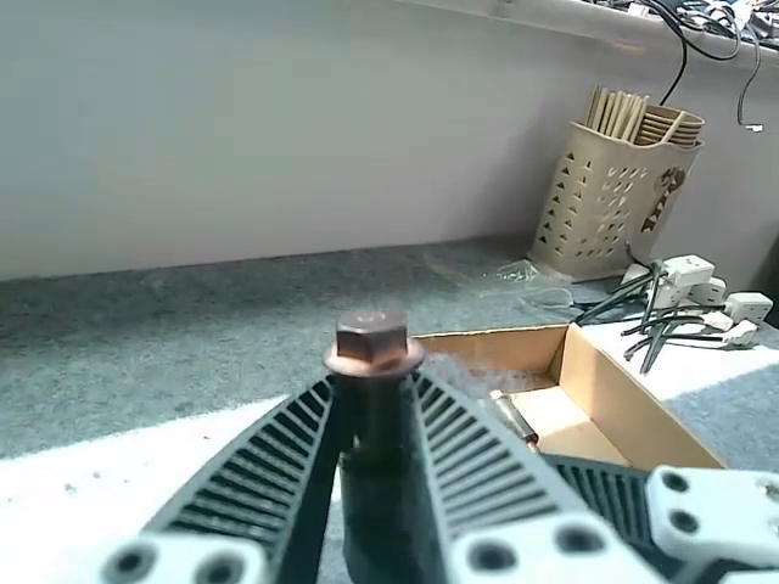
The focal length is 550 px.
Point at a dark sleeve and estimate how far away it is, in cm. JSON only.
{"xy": [379, 512], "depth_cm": 11.7}
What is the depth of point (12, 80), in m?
0.356
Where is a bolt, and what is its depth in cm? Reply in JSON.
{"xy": [374, 341], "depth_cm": 10.9}
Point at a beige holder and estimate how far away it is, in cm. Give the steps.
Pixel: (621, 183)
Edges: (587, 279), (633, 145)
Span in the image = √((633 - 587)² + (279 - 145)²) = 142 px
True span ≈ 15.5 cm
Distance from the camera = focal length × true span / span in the image = 550 × 15.5 / 142 = 60.0 cm
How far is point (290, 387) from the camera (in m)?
0.371
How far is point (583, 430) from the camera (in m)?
0.387
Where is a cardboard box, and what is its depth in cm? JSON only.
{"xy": [621, 409], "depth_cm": 37.2}
